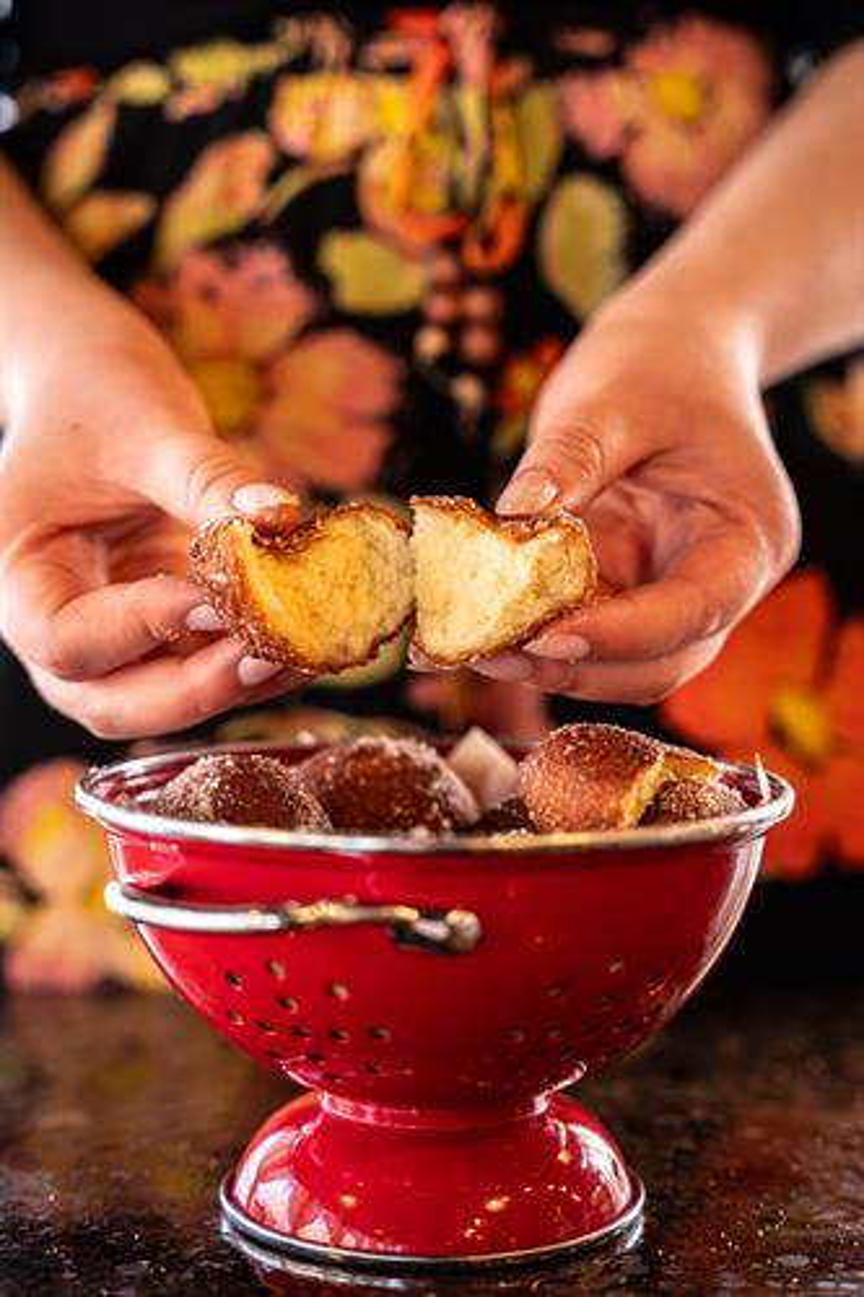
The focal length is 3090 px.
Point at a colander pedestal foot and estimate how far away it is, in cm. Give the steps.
Position in the image: (429, 1184)
Edge pixels: (221, 1189), (636, 1184)
Size in pixels = √((636 - 221)² + (1189 - 1184)²) = 415 px
True size ≈ 10.3 cm
Depth = focal length × true size / size in pixels = 3090 × 10.3 / 415 = 76.7 cm
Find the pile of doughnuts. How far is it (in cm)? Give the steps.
Position in the image: (457, 787)
Edge pixels: (151, 797), (732, 787)
Size in pixels = √((732 - 151)² + (797 - 787)²) = 581 px
True size ≈ 14.7 cm
Depth = focal length × true size / size in pixels = 3090 × 14.7 / 581 = 78.2 cm
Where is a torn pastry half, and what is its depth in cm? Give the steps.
Position in the image: (310, 582)
Edge pixels: (195, 571), (411, 592)
Size in pixels = √((411 - 195)² + (592 - 571)²) = 217 px
True size ≈ 5.6 cm
Depth = focal length × true size / size in pixels = 3090 × 5.6 / 217 = 79.7 cm
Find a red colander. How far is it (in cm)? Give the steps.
Position in the image: (432, 1007)
Edge pixels: (167, 976), (655, 1028)
Size in pixels = √((655 - 167)² + (1028 - 976)²) = 491 px
True size ≈ 11.7 cm
Depth = focal length × true size / size in pixels = 3090 × 11.7 / 491 = 73.6 cm
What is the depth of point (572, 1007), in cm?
73.4
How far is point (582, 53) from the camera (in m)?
1.03
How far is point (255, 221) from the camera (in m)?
1.03
